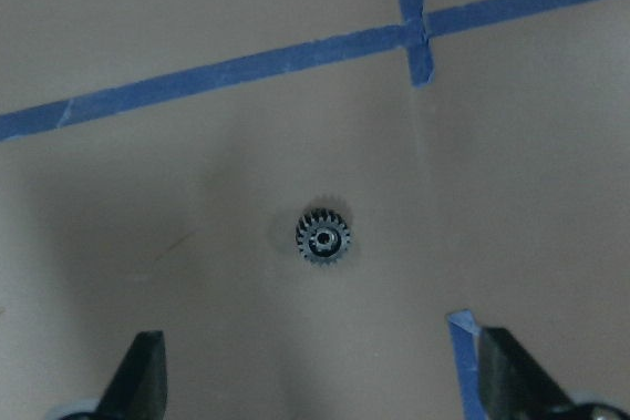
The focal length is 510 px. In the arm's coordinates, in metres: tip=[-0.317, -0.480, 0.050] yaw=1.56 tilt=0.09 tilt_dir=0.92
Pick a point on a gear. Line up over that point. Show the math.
Gear: pixel (323, 239)
Where the gripper would land: (299, 269)
Gap right in the picture ≈ 0.010 m
Gap up in the picture ≈ 0.013 m
Picture right, in the arm's axes = (cos(yaw), sin(yaw)) = (cos(1.56), sin(1.56)) = (0.011, 1.000)
Picture up, in the arm's axes = (-sin(yaw), cos(yaw)) = (-1.000, 0.011)
Move = gap right × picture right + gap up × picture up = 0.010 × (0.011, 1.000) + 0.013 × (-1.000, 0.011) = (-0.013, 0.010) m
Target = tip + move = (-0.317, -0.480) + (-0.013, 0.010) = (-0.330, -0.470) m
Distance to move = √((-0.013)² + 0.010²) = 0.016 m
Lined up to begin with (within 0.02 m)? 0.016 < 0.02, so yes
